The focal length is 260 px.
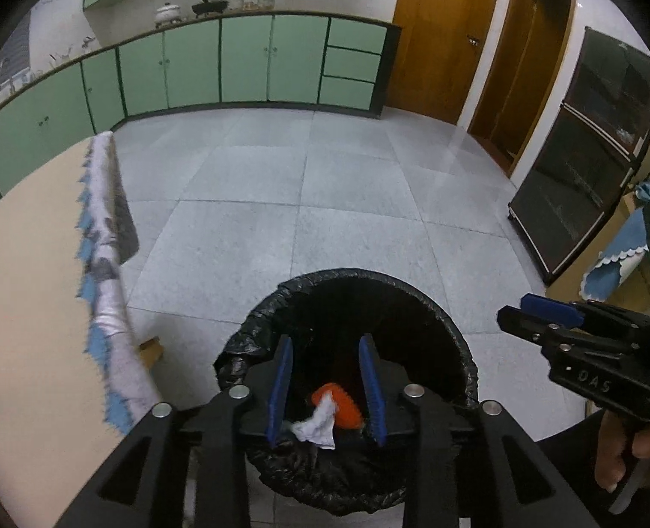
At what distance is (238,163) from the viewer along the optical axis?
1.107 meters

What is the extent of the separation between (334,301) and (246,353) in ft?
0.542

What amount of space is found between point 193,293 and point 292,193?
540mm

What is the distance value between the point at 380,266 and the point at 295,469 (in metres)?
0.656

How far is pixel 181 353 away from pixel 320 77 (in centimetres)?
178.9

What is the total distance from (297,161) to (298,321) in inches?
37.84

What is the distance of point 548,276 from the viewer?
33.26 inches

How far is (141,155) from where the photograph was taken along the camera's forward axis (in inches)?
44.97

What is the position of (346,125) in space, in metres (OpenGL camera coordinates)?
(0.138, 0.909, -1.542)

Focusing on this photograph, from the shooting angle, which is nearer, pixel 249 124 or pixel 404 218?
pixel 404 218

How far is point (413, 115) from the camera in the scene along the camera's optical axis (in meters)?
1.991

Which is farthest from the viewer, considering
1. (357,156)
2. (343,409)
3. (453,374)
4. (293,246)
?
(357,156)

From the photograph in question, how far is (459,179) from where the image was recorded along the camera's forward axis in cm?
129.3

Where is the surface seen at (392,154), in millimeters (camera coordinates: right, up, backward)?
(371, 609, -1335)

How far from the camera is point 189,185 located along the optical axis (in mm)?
978

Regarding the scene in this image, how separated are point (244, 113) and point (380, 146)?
0.973 meters

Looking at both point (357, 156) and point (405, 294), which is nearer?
point (405, 294)

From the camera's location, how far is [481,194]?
1.241m

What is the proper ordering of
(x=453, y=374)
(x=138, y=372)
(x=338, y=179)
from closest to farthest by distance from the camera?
(x=138, y=372)
(x=453, y=374)
(x=338, y=179)

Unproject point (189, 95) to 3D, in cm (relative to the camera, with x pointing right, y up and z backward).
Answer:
(-102.5, 129.5, -149.0)

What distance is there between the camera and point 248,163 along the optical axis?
1113 millimetres

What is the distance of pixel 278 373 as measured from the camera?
0.296ft

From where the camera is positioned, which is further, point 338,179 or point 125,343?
point 338,179
